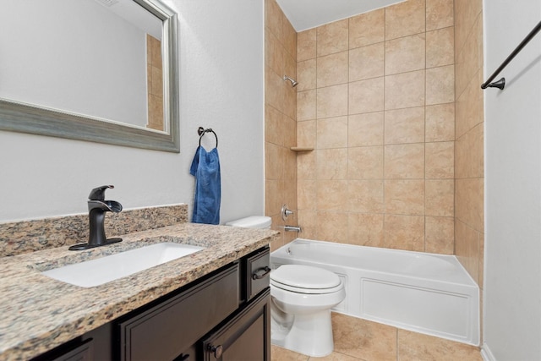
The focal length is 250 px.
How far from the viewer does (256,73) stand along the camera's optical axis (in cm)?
202

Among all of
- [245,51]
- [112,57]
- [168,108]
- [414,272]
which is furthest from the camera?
[414,272]

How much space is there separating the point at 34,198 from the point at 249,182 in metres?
1.27

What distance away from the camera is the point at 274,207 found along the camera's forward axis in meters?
2.28

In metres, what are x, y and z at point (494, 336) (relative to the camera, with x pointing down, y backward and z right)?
(0.84, -1.36, 1.21)

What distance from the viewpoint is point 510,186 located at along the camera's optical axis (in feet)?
3.82

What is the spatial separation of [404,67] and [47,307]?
2.85 meters

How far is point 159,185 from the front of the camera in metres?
1.18

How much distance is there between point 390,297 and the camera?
184 cm

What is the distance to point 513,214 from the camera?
113cm

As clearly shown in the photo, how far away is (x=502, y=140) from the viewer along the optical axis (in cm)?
126

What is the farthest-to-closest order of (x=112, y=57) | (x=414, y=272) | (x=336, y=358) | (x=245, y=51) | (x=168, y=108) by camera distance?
(x=414, y=272) → (x=245, y=51) → (x=336, y=358) → (x=168, y=108) → (x=112, y=57)

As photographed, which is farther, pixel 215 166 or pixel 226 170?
pixel 226 170

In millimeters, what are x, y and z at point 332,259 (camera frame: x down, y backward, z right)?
(781, -2488, 610)

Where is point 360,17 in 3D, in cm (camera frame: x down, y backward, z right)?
(-163, -254, 90)

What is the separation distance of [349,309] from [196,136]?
67.1 inches

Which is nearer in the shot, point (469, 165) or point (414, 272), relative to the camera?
point (469, 165)

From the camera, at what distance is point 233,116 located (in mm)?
1734

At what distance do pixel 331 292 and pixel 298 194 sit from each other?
4.81ft

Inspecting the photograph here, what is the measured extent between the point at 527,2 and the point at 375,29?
65.0 inches

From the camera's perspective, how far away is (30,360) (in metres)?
0.35

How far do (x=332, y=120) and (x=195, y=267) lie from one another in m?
2.39

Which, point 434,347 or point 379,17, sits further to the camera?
point 379,17
